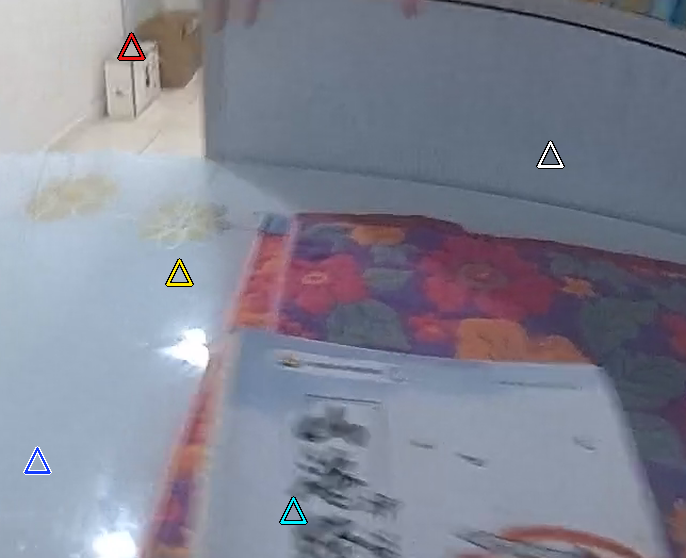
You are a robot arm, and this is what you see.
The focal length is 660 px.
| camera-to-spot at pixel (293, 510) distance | 21.0 centimeters. |
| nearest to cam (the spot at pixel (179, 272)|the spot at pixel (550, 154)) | The spot at pixel (179, 272). |
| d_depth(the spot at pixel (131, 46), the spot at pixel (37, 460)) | 243.9 centimeters. |
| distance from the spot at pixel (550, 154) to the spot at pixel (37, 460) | 48.0 centimeters. |
